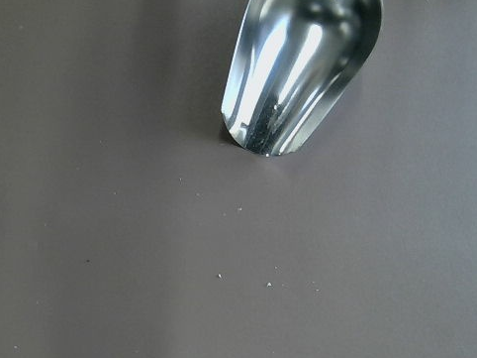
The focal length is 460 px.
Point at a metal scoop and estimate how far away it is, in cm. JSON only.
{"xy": [307, 40], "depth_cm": 34.9}
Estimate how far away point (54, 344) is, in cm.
36.5
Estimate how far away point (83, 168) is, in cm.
37.0
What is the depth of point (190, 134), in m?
0.369
